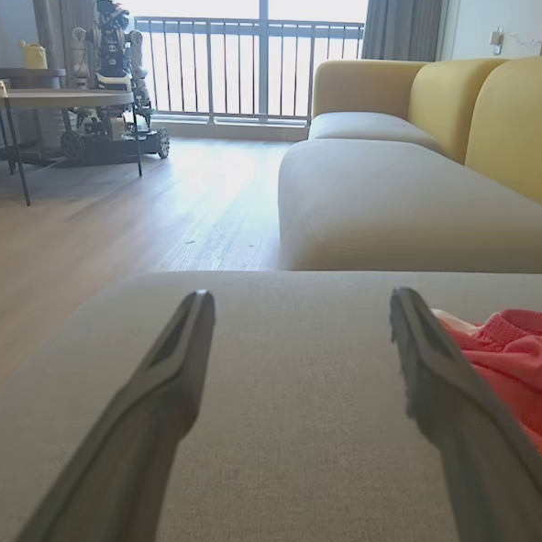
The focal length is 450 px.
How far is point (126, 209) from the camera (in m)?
2.028
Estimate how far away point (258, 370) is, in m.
0.365
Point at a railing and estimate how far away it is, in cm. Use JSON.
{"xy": [227, 64], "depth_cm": 398.5}
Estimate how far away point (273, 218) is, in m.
2.027
